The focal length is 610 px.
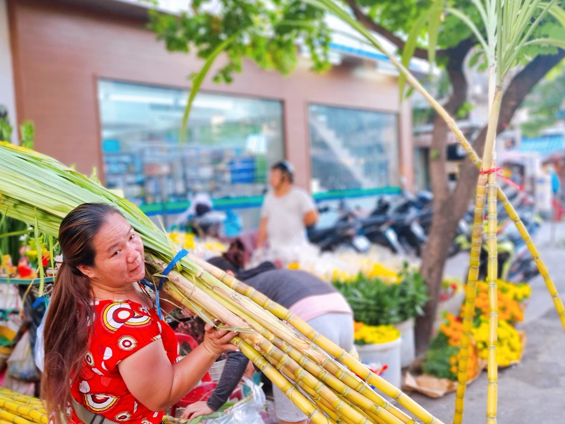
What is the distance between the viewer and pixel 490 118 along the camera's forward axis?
2049 millimetres

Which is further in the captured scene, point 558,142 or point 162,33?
point 558,142

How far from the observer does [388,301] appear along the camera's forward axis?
14.6ft

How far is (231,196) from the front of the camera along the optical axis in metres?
9.97

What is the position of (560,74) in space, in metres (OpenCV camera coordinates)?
(6.94, -3.42, 15.38)

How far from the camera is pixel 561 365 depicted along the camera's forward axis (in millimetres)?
4788

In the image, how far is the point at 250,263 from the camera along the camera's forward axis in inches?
227

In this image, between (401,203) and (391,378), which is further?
(401,203)

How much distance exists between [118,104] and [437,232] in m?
4.84

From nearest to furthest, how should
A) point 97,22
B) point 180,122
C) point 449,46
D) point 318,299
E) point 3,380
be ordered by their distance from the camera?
point 318,299, point 3,380, point 449,46, point 97,22, point 180,122

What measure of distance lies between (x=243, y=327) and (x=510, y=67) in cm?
131

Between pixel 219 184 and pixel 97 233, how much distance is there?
8.06 meters

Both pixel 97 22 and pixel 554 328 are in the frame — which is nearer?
pixel 554 328

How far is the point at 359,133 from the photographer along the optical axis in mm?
13594

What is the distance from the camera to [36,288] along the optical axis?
123 inches

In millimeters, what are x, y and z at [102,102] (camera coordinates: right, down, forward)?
(-2305, -1390, 7907)

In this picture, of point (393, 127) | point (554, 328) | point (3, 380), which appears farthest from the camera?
point (393, 127)

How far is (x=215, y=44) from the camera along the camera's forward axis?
631 centimetres

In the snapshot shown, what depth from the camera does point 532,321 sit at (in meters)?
6.22

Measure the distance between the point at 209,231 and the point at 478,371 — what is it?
321 centimetres

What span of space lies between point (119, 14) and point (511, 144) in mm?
19738

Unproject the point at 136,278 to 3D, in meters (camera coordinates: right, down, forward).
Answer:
(-0.43, 0.20, 1.80)

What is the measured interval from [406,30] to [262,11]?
145 cm
